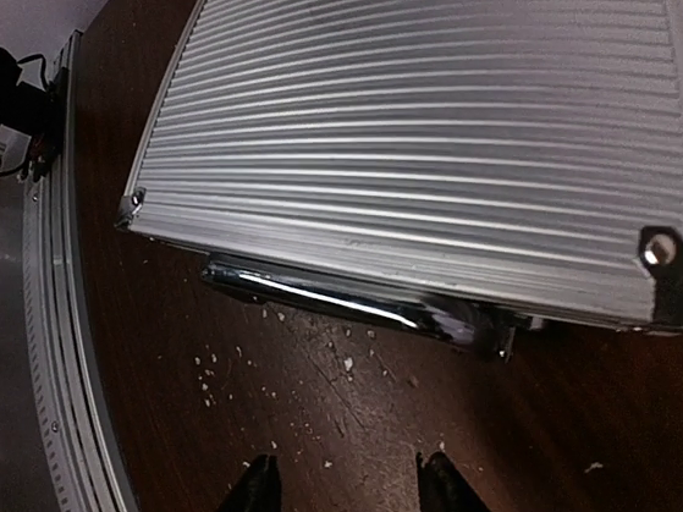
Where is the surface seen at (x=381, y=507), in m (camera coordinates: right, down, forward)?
(0.016, 0.099, 0.142)

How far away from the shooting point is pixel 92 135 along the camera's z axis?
35.1 centimetres

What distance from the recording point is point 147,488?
213 mm

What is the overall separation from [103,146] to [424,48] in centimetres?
33.4

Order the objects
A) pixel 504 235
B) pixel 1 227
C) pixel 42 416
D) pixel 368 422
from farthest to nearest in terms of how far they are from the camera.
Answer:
pixel 1 227 → pixel 42 416 → pixel 368 422 → pixel 504 235

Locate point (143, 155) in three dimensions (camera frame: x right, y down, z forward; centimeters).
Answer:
(-8.6, -4.3, 16.3)

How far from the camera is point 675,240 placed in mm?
64

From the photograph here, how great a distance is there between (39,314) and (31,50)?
51.5 centimetres

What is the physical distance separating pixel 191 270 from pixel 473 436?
0.555 ft

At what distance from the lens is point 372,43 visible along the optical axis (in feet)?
0.366

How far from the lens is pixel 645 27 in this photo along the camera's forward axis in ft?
0.233

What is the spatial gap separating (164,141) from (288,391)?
11.9cm

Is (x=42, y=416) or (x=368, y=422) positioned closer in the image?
(x=368, y=422)

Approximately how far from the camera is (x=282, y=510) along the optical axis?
163 mm

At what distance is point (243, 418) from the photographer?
18.5 cm

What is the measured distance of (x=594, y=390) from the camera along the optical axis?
115mm

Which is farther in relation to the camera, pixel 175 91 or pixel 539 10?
pixel 175 91

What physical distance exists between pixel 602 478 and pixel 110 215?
1.121ft

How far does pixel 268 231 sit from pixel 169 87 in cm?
10.3

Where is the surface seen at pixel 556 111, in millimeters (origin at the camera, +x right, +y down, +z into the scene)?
(49, -32, 81)

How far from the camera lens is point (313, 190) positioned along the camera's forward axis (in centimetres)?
11.1

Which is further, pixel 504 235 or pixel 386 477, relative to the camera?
pixel 386 477

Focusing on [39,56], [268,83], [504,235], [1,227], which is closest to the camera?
[504,235]
